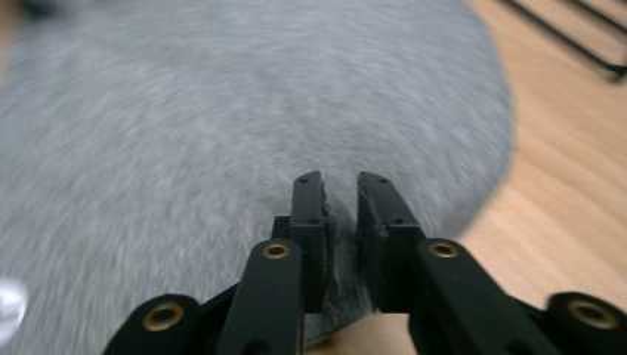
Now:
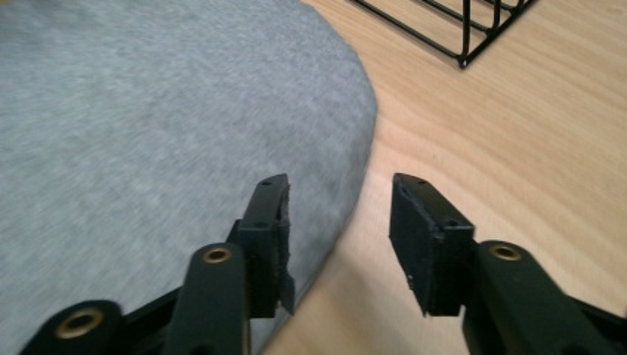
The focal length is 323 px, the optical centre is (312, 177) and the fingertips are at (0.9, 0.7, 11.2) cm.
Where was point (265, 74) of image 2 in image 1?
[391, 70]
